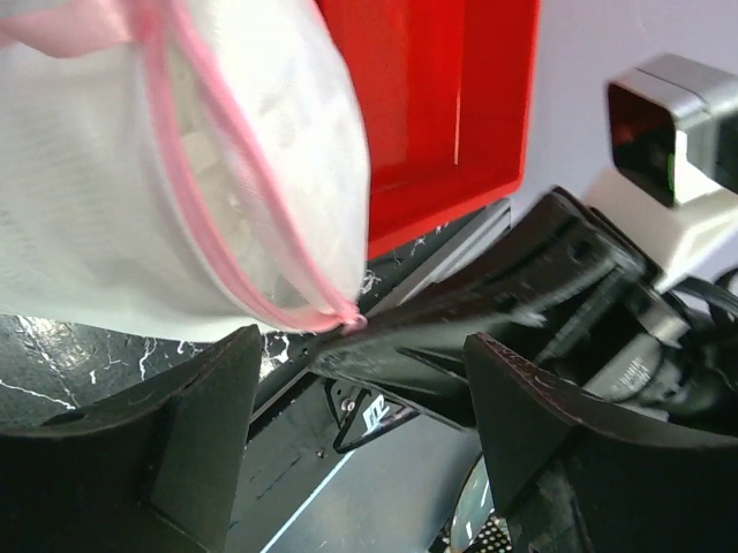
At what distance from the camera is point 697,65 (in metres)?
0.150

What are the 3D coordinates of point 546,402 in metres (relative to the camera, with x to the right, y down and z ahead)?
(0.035, 0.025, 0.091)

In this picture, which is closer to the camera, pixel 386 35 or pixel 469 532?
pixel 386 35

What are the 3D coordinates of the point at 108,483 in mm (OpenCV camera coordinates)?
(-36, 28, 61)

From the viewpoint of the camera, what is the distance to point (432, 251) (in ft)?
1.803

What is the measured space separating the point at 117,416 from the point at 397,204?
32.9cm

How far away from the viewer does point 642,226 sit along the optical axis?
0.170 meters

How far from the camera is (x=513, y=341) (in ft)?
0.599

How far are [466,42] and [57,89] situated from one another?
0.442 meters

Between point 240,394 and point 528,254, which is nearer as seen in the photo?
point 240,394

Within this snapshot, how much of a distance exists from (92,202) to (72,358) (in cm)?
17.5

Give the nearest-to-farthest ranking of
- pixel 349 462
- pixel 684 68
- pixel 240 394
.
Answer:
pixel 240 394, pixel 684 68, pixel 349 462

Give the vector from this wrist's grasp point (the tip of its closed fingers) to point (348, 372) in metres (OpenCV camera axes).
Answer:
(-0.007, 0.019, 0.039)

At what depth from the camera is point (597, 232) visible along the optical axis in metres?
0.164

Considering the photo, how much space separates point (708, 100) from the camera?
0.137 m

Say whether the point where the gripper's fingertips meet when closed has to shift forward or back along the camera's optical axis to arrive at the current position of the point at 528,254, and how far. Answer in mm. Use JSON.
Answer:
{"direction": "forward", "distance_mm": 30}

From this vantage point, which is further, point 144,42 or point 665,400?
point 665,400

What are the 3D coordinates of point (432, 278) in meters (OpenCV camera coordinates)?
(0.075, -0.003, 0.545)

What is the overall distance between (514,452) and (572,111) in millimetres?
560

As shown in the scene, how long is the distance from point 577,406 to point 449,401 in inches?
4.52

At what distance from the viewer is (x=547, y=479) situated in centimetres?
7.8

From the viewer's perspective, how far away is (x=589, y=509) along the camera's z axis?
0.216 ft

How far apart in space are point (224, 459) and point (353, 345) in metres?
0.077

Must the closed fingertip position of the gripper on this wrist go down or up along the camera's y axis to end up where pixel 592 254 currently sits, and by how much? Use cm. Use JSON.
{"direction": "up", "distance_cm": 2.9}

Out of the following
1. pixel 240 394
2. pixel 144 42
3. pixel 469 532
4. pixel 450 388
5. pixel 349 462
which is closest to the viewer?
pixel 144 42

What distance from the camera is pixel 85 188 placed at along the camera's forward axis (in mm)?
119

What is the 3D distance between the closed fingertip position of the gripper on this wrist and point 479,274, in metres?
0.065
